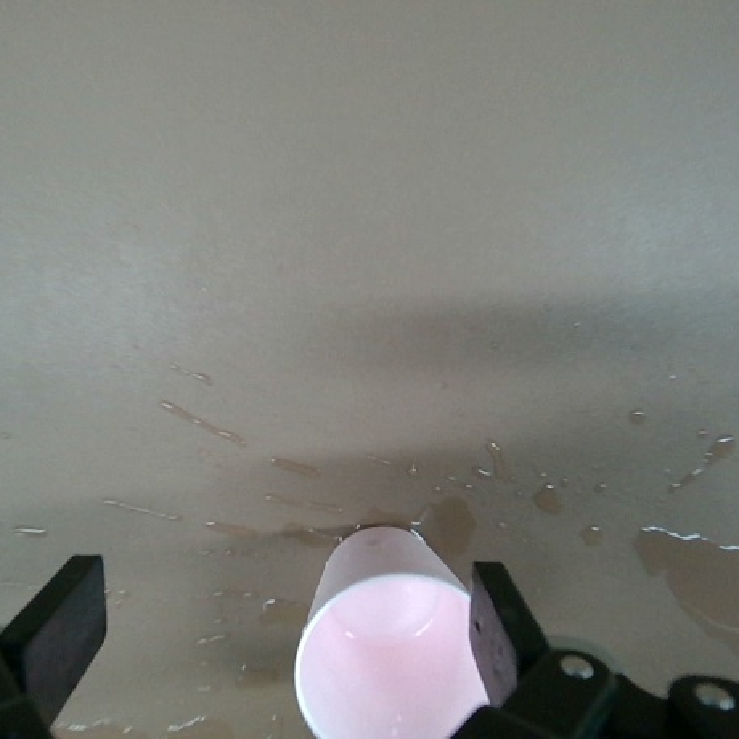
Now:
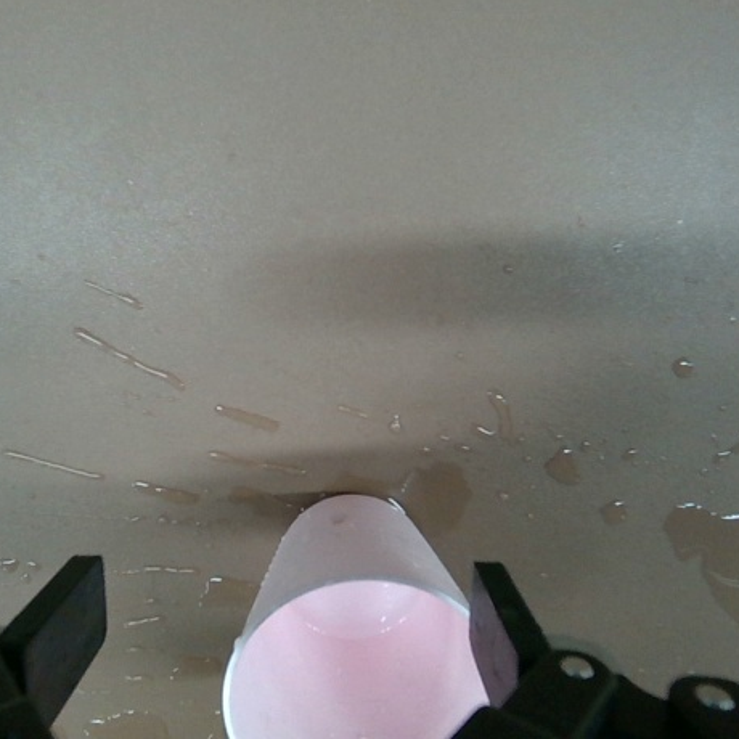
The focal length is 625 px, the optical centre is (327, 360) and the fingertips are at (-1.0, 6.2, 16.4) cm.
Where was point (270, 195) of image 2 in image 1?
[311, 294]
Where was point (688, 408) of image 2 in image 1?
[644, 449]
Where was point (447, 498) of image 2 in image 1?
[456, 528]
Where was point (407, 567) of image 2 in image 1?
[428, 577]
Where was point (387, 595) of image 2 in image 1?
[413, 604]
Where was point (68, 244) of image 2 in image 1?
[156, 337]
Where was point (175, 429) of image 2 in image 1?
[239, 478]
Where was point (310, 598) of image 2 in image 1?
[349, 607]
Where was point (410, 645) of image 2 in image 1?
[432, 647]
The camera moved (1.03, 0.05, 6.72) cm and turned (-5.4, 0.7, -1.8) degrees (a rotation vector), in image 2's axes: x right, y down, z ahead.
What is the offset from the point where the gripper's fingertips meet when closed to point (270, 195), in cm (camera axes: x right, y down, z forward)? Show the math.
In image 1: (311, 294)
Lens distortion: small
Corrected for the turn = (311, 294) rotated by (5.4, -0.7, 1.8) degrees = (306, 233)
Parallax in y = 233 - 195 = 38 px
Pixels from centre = 233 - 360 = -127 px
Depth = (focal length * move down - pixels from centre * move ahead) / parallax = (625 * 0.05 - (-127) * 6.72) / 38 = (31.25 - (-853.44)) / 38 = 884.69 / 38 = 23.3 cm
Right of the camera = (x - centre x) * depth / focal length = (270 - 327) * 23.3 / 625 = -2.1 cm
Down from the camera = (y - centre y) * depth / focal length = (195 - 360) * 23.3 / 625 = -6.2 cm
From the fingertips = (right, down, depth) - fingertips = (-2.1, -6.2, 23.3) - (-1.0, 6.2, 16.4) = (-1.1, -12.4, 6.9) cm
Would closing now pinch that exact spot? no
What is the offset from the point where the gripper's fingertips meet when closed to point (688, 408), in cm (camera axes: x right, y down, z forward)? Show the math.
In image 1: (644, 449)
Lens distortion: small
Corrected for the turn = (644, 449) rotated by (5.4, -0.7, 1.8) degrees = (630, 399)
Parallax in x = 630 - 688 = -58 px
Pixels from centre = 630 - 327 = 303 px
Depth = (focal length * move right - pixels from centre * move ahead) / parallax = (625 * 1.03 - 303 * 6.72) / (-58) = (643.75 - 2036.16) / (-58) = -1392.41 / (-58) = 24.0 cm
Right of the camera = (x - centre x) * depth / focal length = (688 - 327) * 24.0 / 625 = 13.9 cm
Down from the camera = (y - centre y) * depth / focal length = (408 - 360) * 24.0 / 625 = 1.8 cm
From the fingertips = (right, down, depth) - fingertips = (13.9, 1.8, 24.0) - (-1.0, 6.2, 16.4) = (14.9, -4.4, 7.6) cm
Would closing now pinch that exact spot? no
